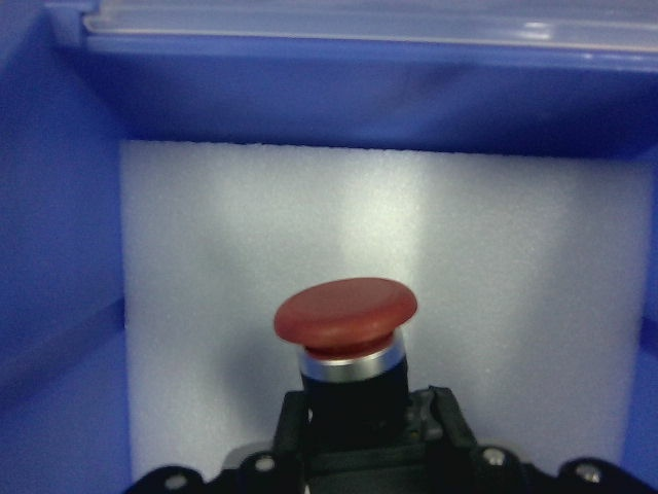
Of the surface at [525, 72] and the surface at [360, 273], nearest the camera position is the surface at [525, 72].
Of the surface at [35, 126] and the surface at [87, 305], nearest the camera position is the surface at [35, 126].
Of the surface at [61, 149] and the surface at [580, 218], nearest the camera position is the surface at [61, 149].
In camera coordinates, the surface at [369, 130] has a depth of 0.150 m.
The distance of the surface at [580, 218] from the surface at [360, 273] is about 0.074 m.
